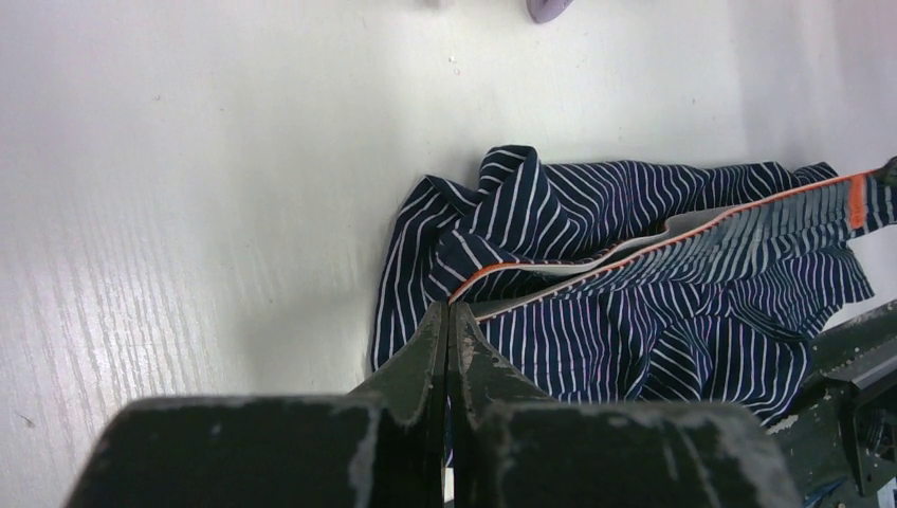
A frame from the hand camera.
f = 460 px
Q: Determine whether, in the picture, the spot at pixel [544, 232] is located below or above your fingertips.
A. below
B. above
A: B. above
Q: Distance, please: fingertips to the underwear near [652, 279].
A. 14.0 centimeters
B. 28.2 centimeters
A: A. 14.0 centimeters
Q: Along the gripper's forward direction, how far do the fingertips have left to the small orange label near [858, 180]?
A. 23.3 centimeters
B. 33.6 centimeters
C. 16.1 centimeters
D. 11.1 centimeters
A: D. 11.1 centimeters
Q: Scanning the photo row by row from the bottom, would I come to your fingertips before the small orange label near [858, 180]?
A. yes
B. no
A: A. yes
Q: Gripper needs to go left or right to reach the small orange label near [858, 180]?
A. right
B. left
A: A. right
